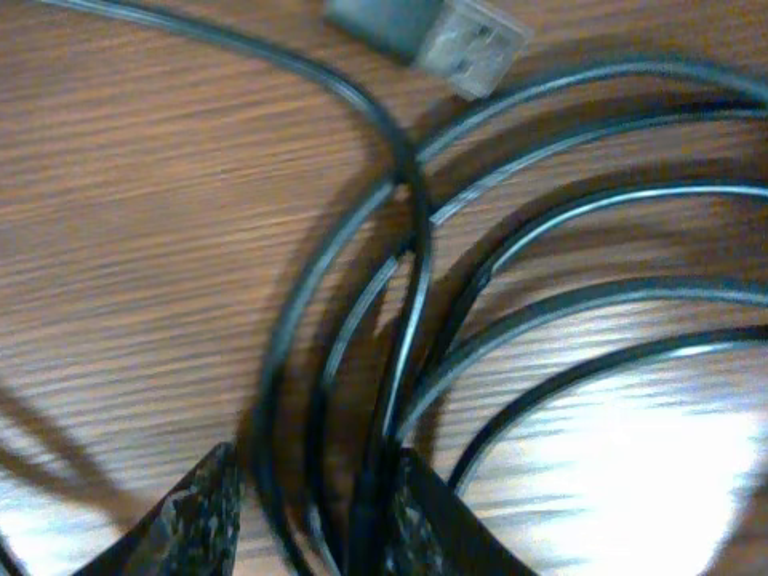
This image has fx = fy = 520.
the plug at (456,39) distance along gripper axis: 2.8cm
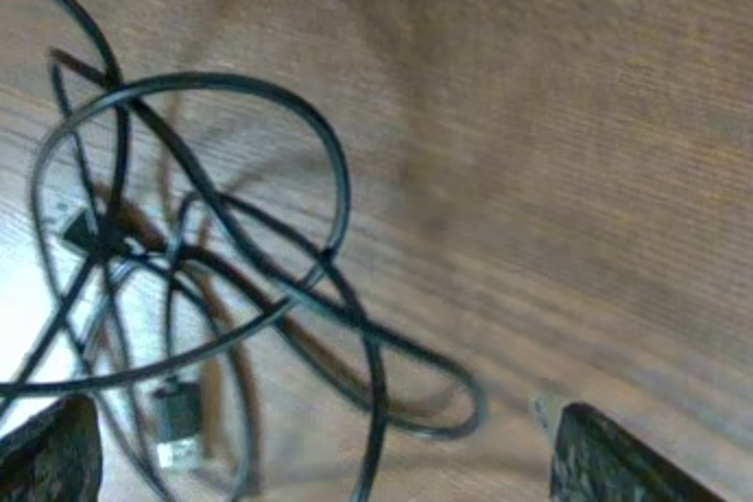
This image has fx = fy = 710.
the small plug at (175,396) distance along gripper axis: 10.8cm
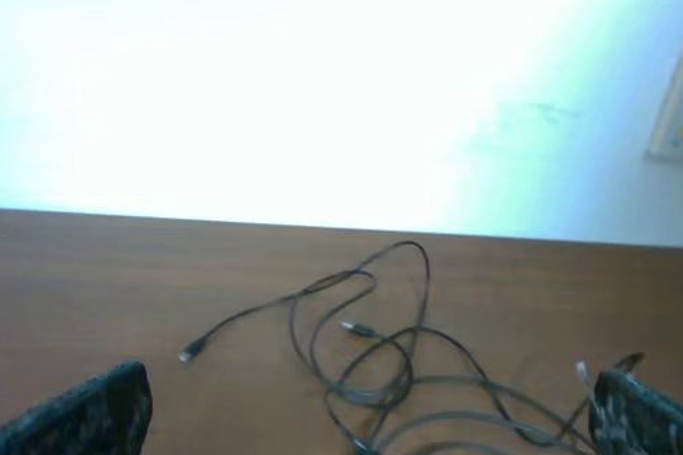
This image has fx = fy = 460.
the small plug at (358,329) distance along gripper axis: 31.6cm
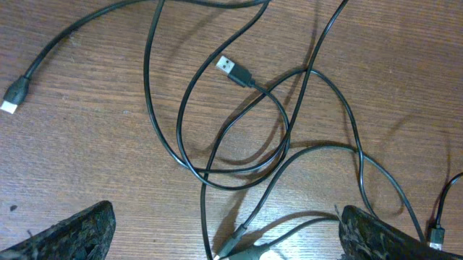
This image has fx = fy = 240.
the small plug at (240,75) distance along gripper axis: 12.5cm
